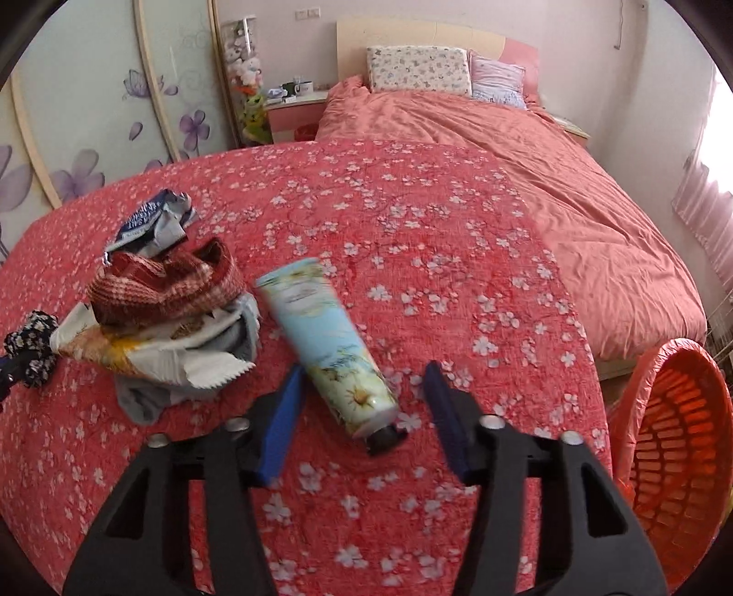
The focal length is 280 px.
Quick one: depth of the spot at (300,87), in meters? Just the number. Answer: 1.448
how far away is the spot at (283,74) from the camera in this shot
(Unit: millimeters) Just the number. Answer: 1433
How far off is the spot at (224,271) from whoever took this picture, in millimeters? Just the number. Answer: 94
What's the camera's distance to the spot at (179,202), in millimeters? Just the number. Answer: 114
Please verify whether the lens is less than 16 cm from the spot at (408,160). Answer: no
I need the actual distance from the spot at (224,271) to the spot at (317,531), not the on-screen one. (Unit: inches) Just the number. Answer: 4.2
